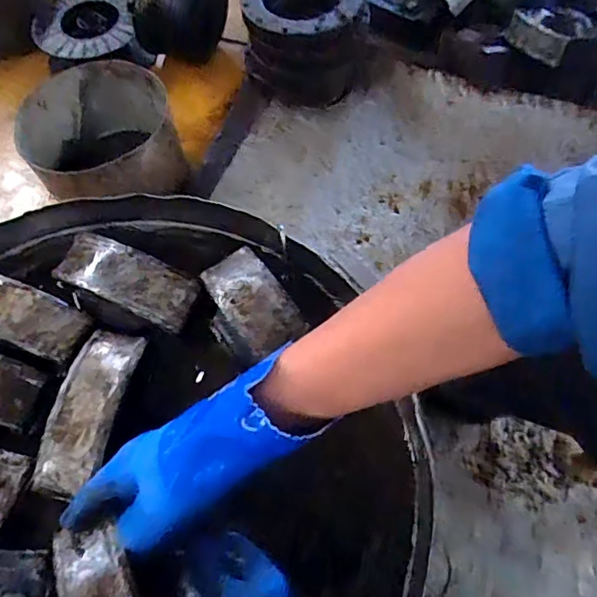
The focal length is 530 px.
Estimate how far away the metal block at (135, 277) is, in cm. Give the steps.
Edges: (65, 254), (188, 316)
Physical span ~ 14.4 cm
Apparent span = sqrt((188 - 65)**2 + (316 - 254)**2) = 138 px
Distance = focal length * physical span / apparent span = 530 * 14.4 / 138 = 55.3 cm
